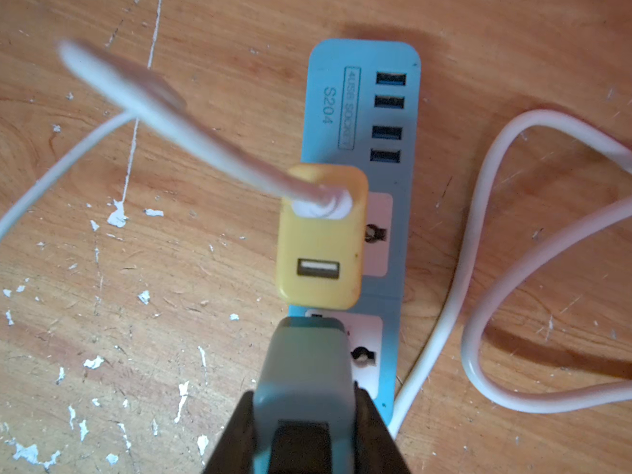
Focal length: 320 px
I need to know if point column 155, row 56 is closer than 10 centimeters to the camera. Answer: no
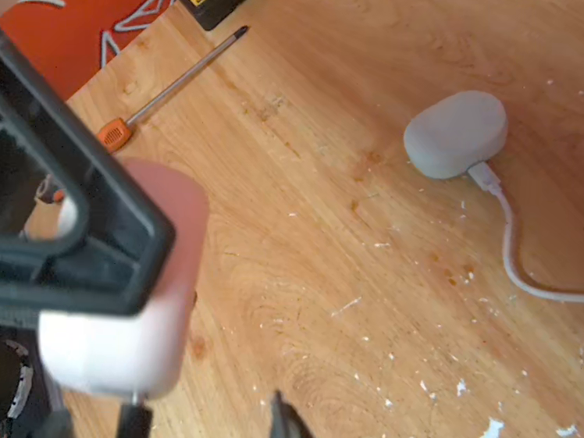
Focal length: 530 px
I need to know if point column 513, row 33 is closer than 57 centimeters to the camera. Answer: yes
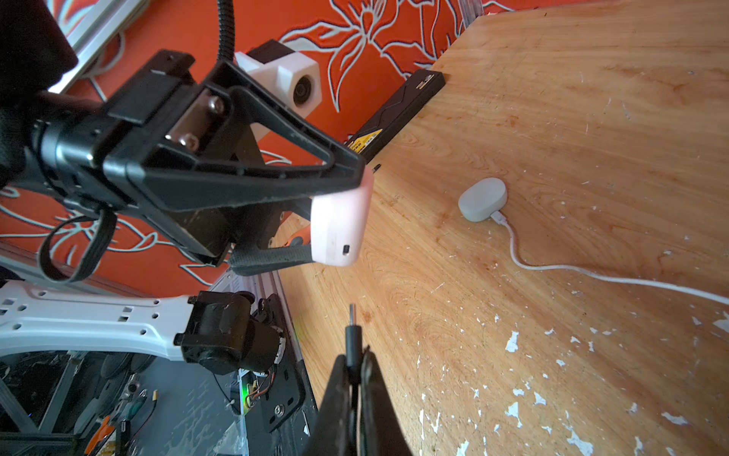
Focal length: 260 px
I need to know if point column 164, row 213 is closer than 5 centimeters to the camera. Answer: no
